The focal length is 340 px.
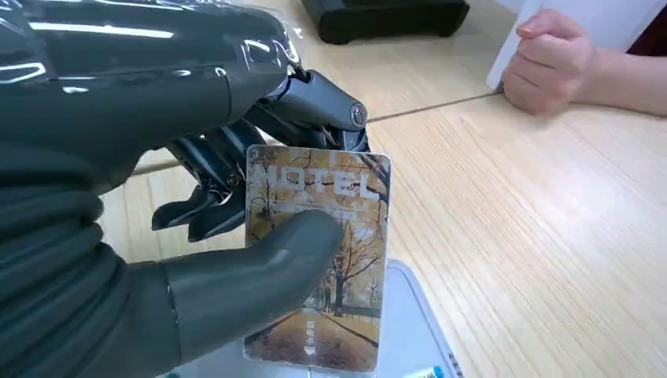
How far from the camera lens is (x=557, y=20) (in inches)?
11.21

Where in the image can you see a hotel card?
[362, 268]

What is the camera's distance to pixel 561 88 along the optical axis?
0.986 feet
